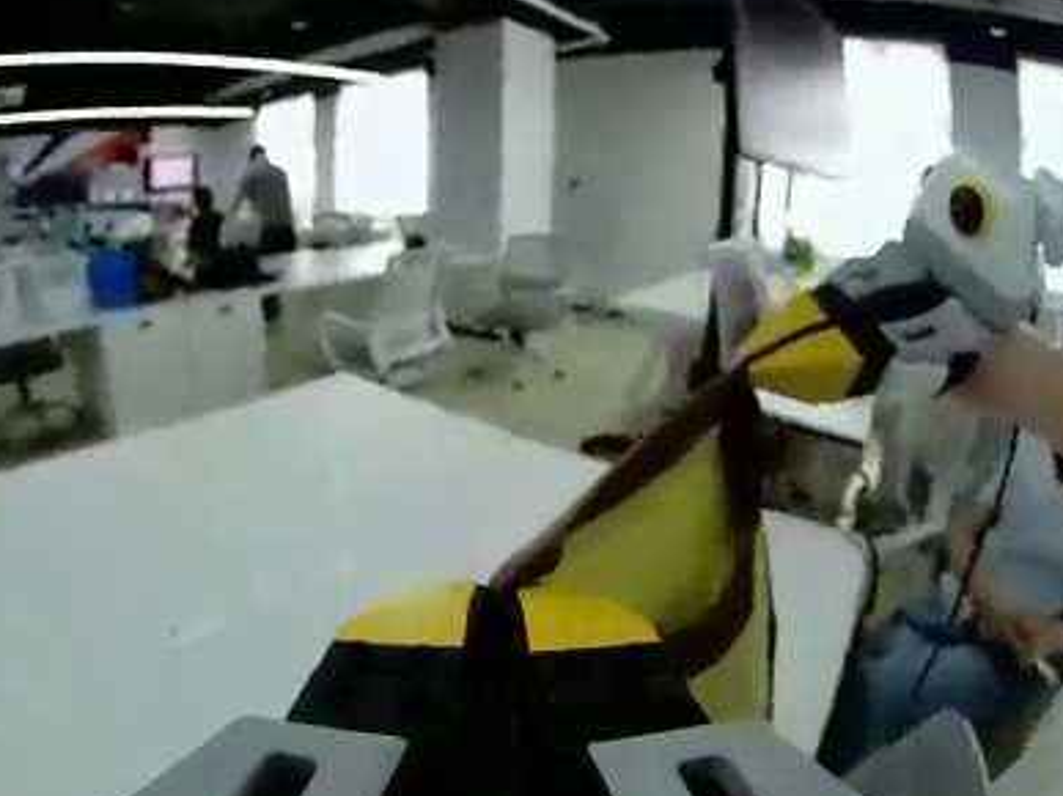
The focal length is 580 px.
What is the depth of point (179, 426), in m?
1.045
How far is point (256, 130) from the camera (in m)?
6.423
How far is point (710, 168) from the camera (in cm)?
458.2
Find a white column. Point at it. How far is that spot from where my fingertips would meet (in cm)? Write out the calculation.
Where the fingertips would meet: at (478, 562), depth: about 12.4 cm
White column: at (495, 91), depth: about 427.4 cm
Ahead = object depth - fingertip depth = 427.4 - 12.4 = 415.0 cm
Right of the fingertips: about 4.5 cm
Down from the fingertips: about -197.4 cm
Total distance = sqrt(ahead^2 + right^2 + down^2) = sqrt(415.0^2 + 4.5^2 + (-197.4)^2) = 459.6 cm
